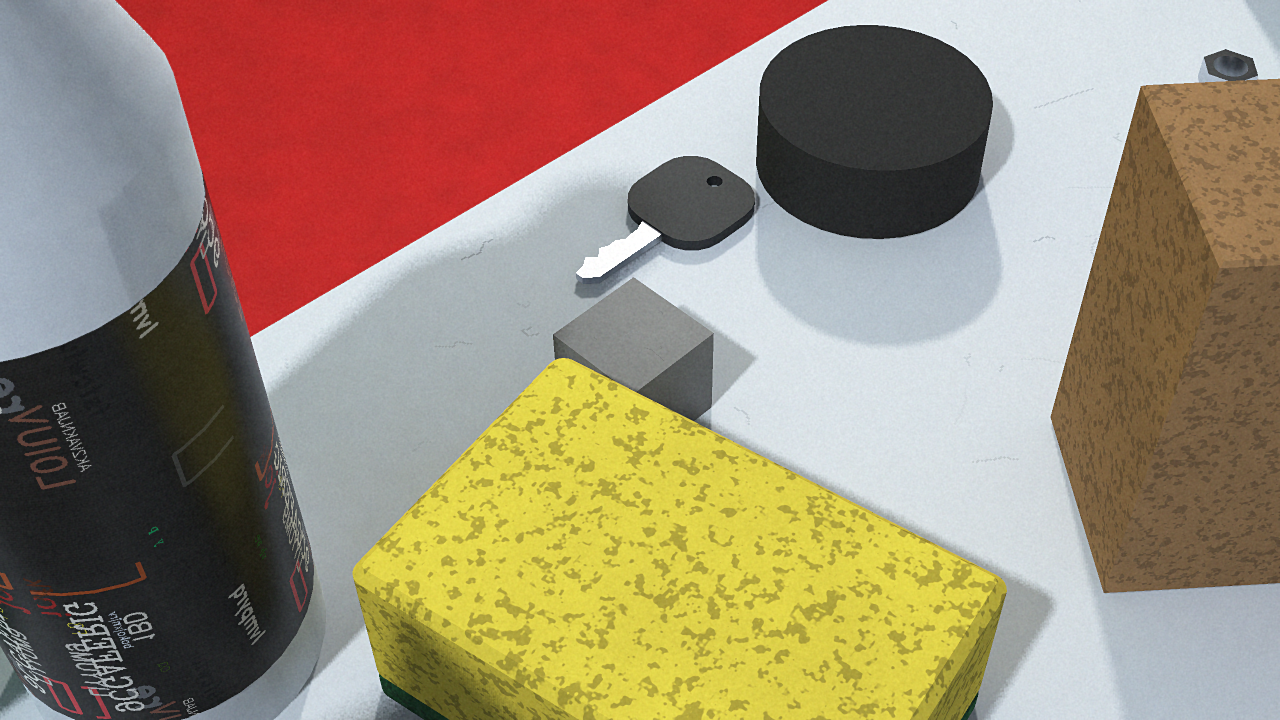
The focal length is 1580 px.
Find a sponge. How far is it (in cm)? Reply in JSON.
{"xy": [660, 581], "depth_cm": 27.1}
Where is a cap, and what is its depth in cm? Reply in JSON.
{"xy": [872, 130], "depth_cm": 37.9}
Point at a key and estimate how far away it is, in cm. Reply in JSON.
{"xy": [677, 213], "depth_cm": 38.8}
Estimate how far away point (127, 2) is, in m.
1.683
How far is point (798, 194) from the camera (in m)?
0.385
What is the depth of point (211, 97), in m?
1.572
